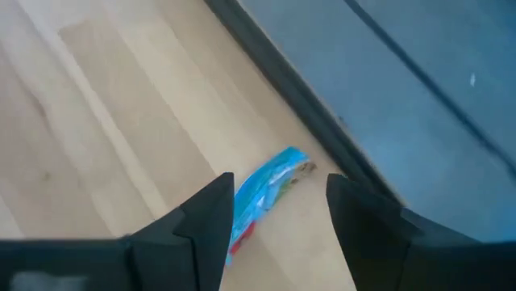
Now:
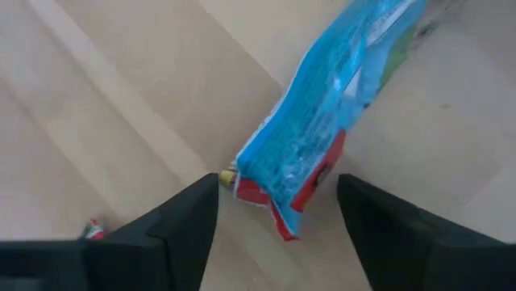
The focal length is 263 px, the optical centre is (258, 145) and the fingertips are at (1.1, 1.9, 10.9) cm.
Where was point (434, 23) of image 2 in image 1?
[297, 179]
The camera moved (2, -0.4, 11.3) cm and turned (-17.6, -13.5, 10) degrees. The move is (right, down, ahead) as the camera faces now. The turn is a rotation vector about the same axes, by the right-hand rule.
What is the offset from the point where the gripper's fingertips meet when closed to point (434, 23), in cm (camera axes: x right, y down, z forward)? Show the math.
In image 1: (297, 179)
Lens distortion: small
Corrected for the turn = (297, 179) rotated by (17.6, 13.5, -10) degrees = (363, 83)
Parallax in x = 363 - 434 = -71 px
Pixels from centre = 363 - 258 = 105 px
Depth = (focal length × move right - pixels from centre × move ahead) / parallax = (263 × 2 - 105 × 11.3) / (-71) = (526 - 1186.5) / (-71) = -660.5 / (-71) = 9.3 cm
Right of the camera = (x - centre x) × depth / focal length = (434 - 258) × 9.3 / 263 = 6.2 cm
Down from the camera = (y - centre y) × depth / focal length = (23 - 145) × 9.3 / 263 = -4.3 cm
From the fingertips = (right, down, depth) - fingertips = (6.2, -4.3, 9.3) - (1.1, 1.9, 10.9) = (5.1, -6.2, -1.6) cm
Between the fingers? no
